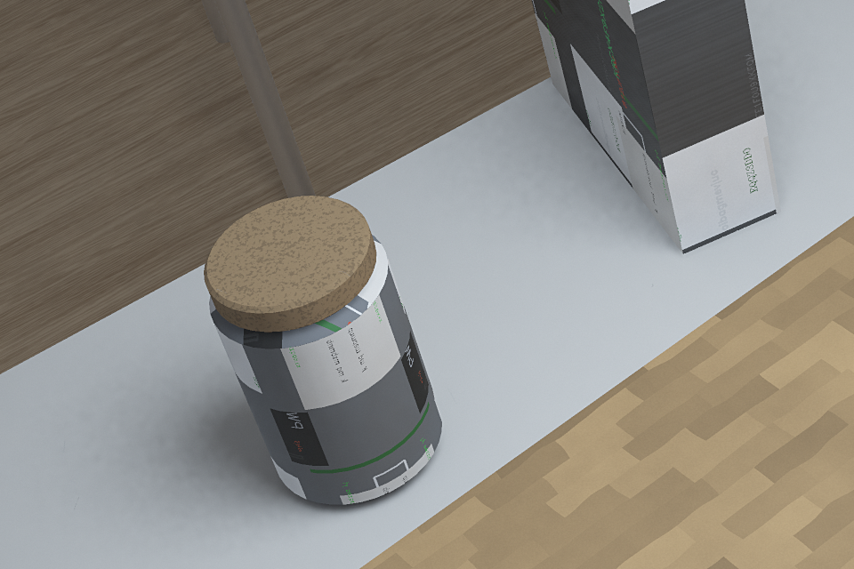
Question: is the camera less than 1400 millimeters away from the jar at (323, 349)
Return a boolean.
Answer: true

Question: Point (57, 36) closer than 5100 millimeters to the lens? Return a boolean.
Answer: true

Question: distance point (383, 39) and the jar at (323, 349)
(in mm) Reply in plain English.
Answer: 1535 millimeters

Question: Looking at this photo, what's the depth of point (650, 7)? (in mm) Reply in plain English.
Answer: Approximately 933 millimeters.

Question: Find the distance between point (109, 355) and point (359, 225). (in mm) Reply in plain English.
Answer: I'd say 232 millimeters.

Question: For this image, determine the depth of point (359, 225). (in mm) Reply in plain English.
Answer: Its depth is about 900 millimeters.

